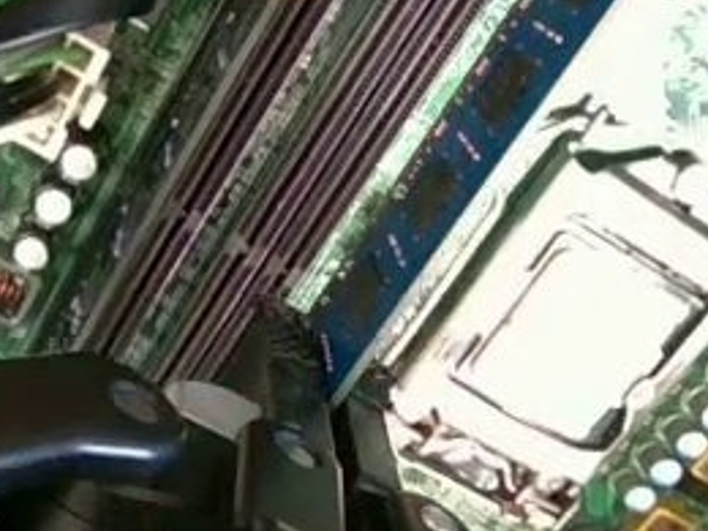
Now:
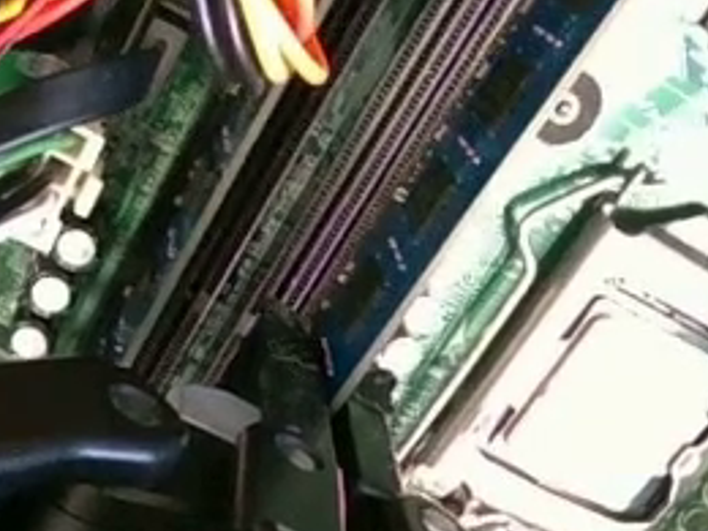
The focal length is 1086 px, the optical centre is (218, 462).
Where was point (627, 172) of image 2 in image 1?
[591, 114]
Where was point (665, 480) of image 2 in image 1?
[621, 411]
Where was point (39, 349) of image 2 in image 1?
[40, 264]
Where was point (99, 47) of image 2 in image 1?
out of view
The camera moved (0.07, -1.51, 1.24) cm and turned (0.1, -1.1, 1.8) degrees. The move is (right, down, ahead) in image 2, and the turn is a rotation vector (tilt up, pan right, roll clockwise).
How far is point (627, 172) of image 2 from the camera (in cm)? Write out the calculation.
In image 1: (591, 114)
Lens distortion: small
Corrected for the turn = (591, 114) rotated by (-0.1, 1.1, -1.8) degrees = (603, 102)
Disparity in y = 102 - 172 = -70 px
Pixels from centre = 102 - 462 = -360 px
Depth = (focal length * move down - pixels from centre * move ahead) / disparity = (1086 * (-1.51) - (-360) * 1.24) / (-70) = (-1639.86 - (-446.4)) / (-70) = -1193.46 / (-70) = 17.0 cm
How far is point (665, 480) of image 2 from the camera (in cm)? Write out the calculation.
In image 1: (621, 411)
Lens distortion: small
Corrected for the turn = (621, 411) rotated by (-0.1, 1.1, -1.8) degrees = (643, 399)
Disparity in y = 399 - 480 = -81 px
Pixels from centre = 399 - 462 = -63 px
Depth = (focal length * move down - pixels from centre * move ahead) / disparity = (1086 * (-1.51) - (-63) * 1.24) / (-81) = (-1639.86 - (-78.12)) / (-81) = -1561.74 / (-81) = 19.3 cm
